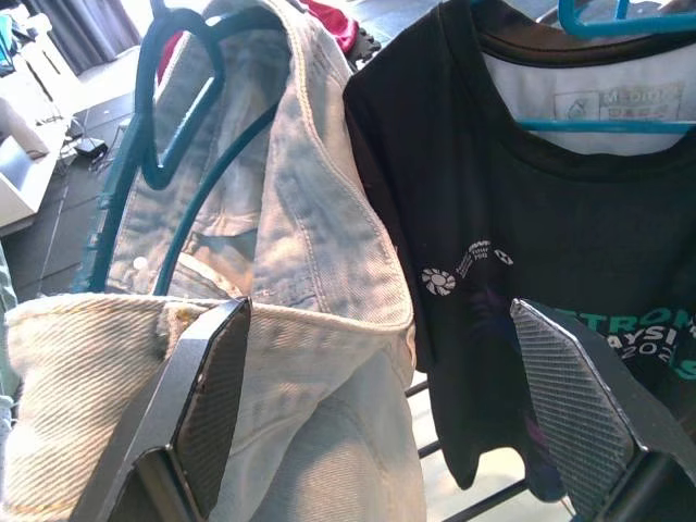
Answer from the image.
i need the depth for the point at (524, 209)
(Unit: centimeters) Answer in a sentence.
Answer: It's 33.3 centimeters away.
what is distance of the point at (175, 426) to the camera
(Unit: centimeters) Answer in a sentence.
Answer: That's 6.9 centimeters.
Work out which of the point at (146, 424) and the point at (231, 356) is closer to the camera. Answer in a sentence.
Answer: It looks like the point at (146, 424) is nearer.
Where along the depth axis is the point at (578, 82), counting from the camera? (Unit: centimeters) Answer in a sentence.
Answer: I'd say 25.8 centimeters.
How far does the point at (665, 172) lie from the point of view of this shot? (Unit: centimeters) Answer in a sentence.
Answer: The point at (665, 172) sits about 27.5 centimeters away.
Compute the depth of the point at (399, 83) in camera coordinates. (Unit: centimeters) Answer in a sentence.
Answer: Its depth is about 29.1 centimeters.
